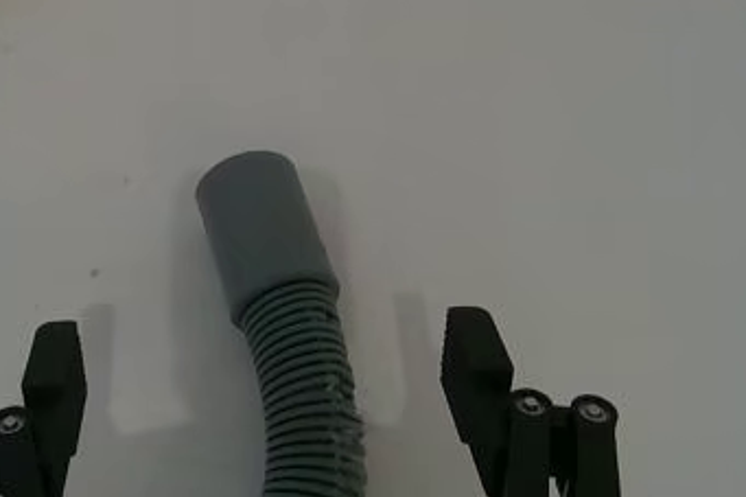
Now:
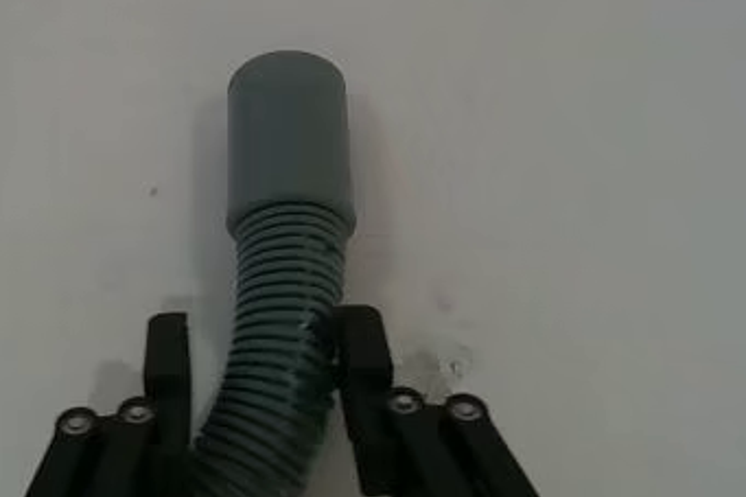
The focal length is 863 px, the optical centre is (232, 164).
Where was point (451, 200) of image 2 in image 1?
[362, 276]
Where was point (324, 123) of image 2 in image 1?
[241, 209]
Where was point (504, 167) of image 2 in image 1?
[409, 246]
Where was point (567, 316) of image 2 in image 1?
hidden
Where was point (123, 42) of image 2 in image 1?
[71, 134]
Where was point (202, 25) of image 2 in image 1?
[142, 119]
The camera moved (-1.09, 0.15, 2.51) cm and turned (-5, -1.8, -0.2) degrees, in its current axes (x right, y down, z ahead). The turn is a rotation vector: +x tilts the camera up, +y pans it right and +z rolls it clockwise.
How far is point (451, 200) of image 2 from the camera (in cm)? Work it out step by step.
Match in image 1: (362, 276)
Lens distortion: small
With the camera's turn undone = (362, 276) rotated by (5, 1.8, 0.2) degrees = (389, 201)
Parallax in x = 389 - 451 = -62 px
Pixels from centre = 389 - 232 = 157 px
Depth = (focal length * move right - pixels from centre * move ahead) / parallax = (863 * (-1.09) - 157 * 2.51) / (-62) = (-940.67 - 394.07) / (-62) = -1334.74 / (-62) = 21.5 cm
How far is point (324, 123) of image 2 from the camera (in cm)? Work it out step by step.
Match in image 1: (241, 209)
Lens distortion: small
With the camera's turn undone = (241, 209) rotated by (5, 1.8, 0.2) degrees = (268, 134)
Parallax in x = 268 - 324 = -56 px
Pixels from centre = 268 - 232 = 36 px
Depth = (focal length * move right - pixels from centre * move ahead) / parallax = (863 * (-1.09) - 36 * 2.51) / (-56) = (-940.67 - 90.36) / (-56) = -1031.03 / (-56) = 18.4 cm
